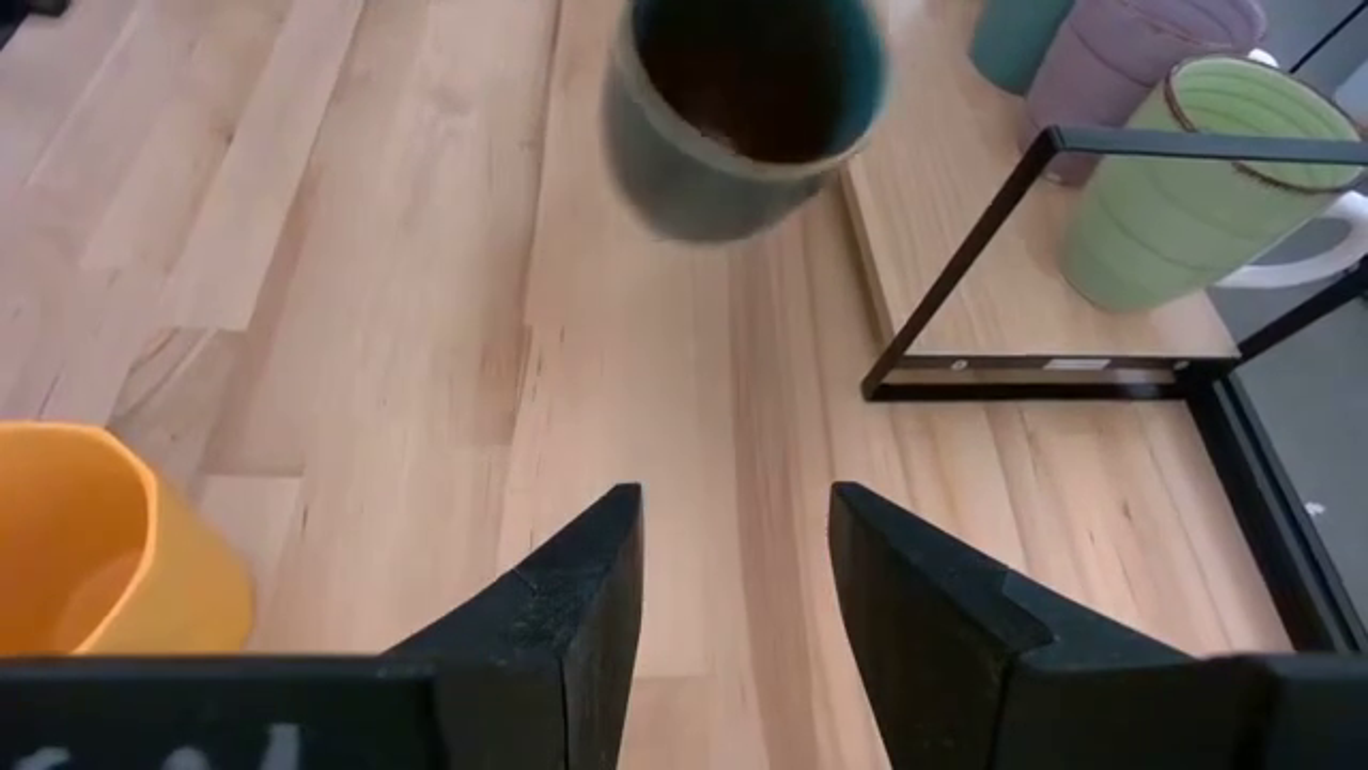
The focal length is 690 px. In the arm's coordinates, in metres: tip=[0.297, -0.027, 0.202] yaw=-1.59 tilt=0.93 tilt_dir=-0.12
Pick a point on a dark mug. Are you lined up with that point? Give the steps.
Dark mug: pixel (742, 97)
Spot straight below the gripper: (639, 707)
Gap right in the image ≈ 0.027 m
Gap up in the image ≈ 0.223 m
Image right, in the arm's axes = (cos(yaw), sin(yaw)) = (cos(-1.59), sin(-1.59)) = (-0.019, -1.000)
Image up, in the arm's axes = (-sin(yaw), cos(yaw)) = (1.000, -0.019)
Move = gap right * image right + gap up * image up = 0.027 * (-0.019, -1.000) + 0.223 * (1.000, -0.019) = (0.222, -0.031) m
New position = tip + move = (0.297, -0.027) + (0.222, -0.031) = (0.519, -0.058) m
Distance to move = sqrt(0.222^2 + (-0.031)^2) = 0.224 m
Lined up (within 0.02 m)? 0.224 >= 0.02, so no
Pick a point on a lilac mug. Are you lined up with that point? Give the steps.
Lilac mug: pixel (1123, 41)
Spot straight below the gripper: (639, 707)
Gap right in the image ≈ 0.220 m
Gap up in the image ≈ 0.284 m
Image right, in the arm's axes = (cos(yaw), sin(yaw)) = (cos(-1.59), sin(-1.59)) = (-0.019, -1.000)
Image up, in the arm's axes = (-sin(yaw), cos(yaw)) = (1.000, -0.019)
Move = gap right * image right + gap up * image up = 0.220 * (-0.019, -1.000) + 0.284 * (1.000, -0.019) = (0.280, -0.225) m
New position = tip + move = (0.297, -0.027) + (0.280, -0.225) = (0.577, -0.252) m
Distance to move = sqrt(0.280^2 + (-0.225)^2) = 0.359 m
Lined up (within 0.02 m)? 0.359 >= 0.02, so no
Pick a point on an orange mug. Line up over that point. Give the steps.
Orange mug: pixel (82, 484)
Spot straight below the gripper: (639, 707)
Gap right in the image ≈ -0.201 m
Gap up in the image ≈ 0.056 m
Image right, in the arm's axes = (cos(yaw), sin(yaw)) = (cos(-1.59), sin(-1.59)) = (-0.019, -1.000)
Image up, in the arm's axes = (-sin(yaw), cos(yaw)) = (1.000, -0.019)
Move = gap right * image right + gap up * image up = -0.201 * (-0.019, -1.000) + 0.056 * (1.000, -0.019) = (0.060, 0.200) m
New position = tip + move = (0.297, -0.027) + (0.060, 0.200) = (0.357, 0.173) m
Distance to move = sqrt(0.060^2 + 0.200^2) = 0.209 m
Lined up to begin with (within 0.02 m)? 0.209 >= 0.02, so no
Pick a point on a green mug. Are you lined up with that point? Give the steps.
Green mug: pixel (1180, 221)
Spot straight below the gripper: (639, 707)
Gap right in the image ≈ 0.226 m
Gap up in the image ≈ 0.183 m
Image right, in the arm's axes = (cos(yaw), sin(yaw)) = (cos(-1.59), sin(-1.59)) = (-0.019, -1.000)
Image up, in the arm's axes = (-sin(yaw), cos(yaw)) = (1.000, -0.019)
Move = gap right * image right + gap up * image up = 0.226 * (-0.019, -1.000) + 0.183 * (1.000, -0.019) = (0.179, -0.229) m
New position = tip + move = (0.297, -0.027) + (0.179, -0.229) = (0.476, -0.256) m
Distance to move = sqrt(0.179^2 + (-0.229)^2) = 0.291 m
Lined up (within 0.02 m)? 0.291 >= 0.02, so no
